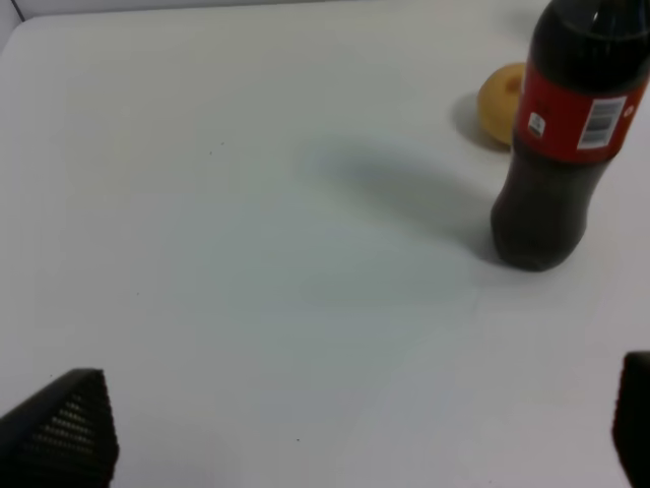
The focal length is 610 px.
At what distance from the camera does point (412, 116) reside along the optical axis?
1.643ft

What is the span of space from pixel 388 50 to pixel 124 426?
0.39 m

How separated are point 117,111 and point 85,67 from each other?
77 mm

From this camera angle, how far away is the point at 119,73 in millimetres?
552

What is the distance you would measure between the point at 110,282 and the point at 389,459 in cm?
21.1

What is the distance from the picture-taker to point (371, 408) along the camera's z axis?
0.34 meters

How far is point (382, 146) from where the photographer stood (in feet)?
1.57

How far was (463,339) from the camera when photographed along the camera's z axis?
1.206 feet

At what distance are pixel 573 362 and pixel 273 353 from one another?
6.81 inches

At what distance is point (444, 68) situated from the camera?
0.54 meters

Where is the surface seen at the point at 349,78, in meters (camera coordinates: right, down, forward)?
(0.017, -0.147, 0.536)

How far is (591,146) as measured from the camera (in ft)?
0.98

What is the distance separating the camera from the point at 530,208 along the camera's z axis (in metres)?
0.35

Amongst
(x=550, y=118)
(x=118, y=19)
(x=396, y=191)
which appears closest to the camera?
(x=550, y=118)

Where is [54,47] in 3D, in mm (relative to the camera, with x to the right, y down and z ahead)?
(-260, -188, 585)

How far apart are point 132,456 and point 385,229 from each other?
8.32 inches

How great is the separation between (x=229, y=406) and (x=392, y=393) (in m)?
0.09

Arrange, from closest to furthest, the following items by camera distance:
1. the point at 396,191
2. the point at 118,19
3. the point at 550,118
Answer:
1. the point at 550,118
2. the point at 396,191
3. the point at 118,19

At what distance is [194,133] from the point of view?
1.628 feet

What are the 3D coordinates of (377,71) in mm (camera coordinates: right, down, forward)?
(41, -154, 541)

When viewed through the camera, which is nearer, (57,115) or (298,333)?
(298,333)

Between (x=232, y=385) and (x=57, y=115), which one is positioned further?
(x=57, y=115)
